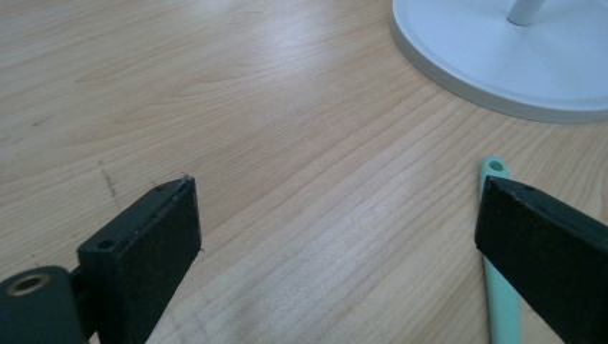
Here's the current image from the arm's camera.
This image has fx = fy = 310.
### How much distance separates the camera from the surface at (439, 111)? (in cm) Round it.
21cm.

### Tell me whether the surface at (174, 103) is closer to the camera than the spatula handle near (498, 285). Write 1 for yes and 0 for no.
0

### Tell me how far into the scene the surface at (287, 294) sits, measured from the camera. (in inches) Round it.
6in.

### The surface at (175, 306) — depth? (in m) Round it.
0.14m.

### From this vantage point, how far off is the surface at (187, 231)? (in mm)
86mm.

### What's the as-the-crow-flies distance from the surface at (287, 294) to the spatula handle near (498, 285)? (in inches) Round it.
4in.

